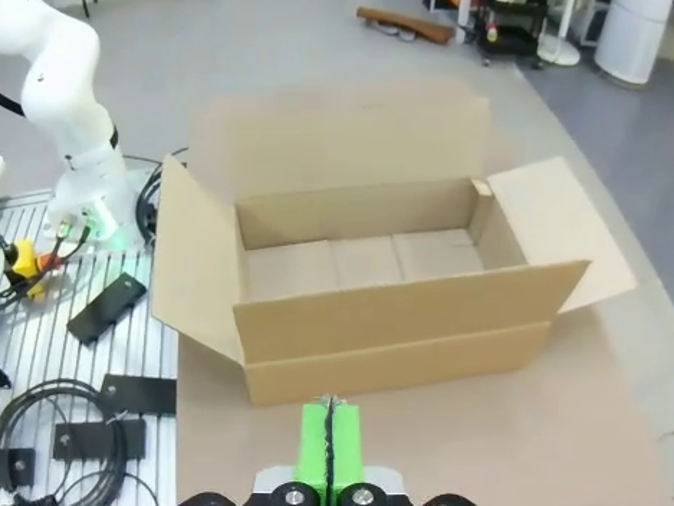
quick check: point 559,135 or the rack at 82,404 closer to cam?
rack at 82,404
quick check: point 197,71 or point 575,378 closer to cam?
point 575,378
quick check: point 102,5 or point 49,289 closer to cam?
point 49,289
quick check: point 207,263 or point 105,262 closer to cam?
point 207,263
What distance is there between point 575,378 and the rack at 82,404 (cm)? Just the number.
72.7
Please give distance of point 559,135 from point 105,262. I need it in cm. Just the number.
227.8
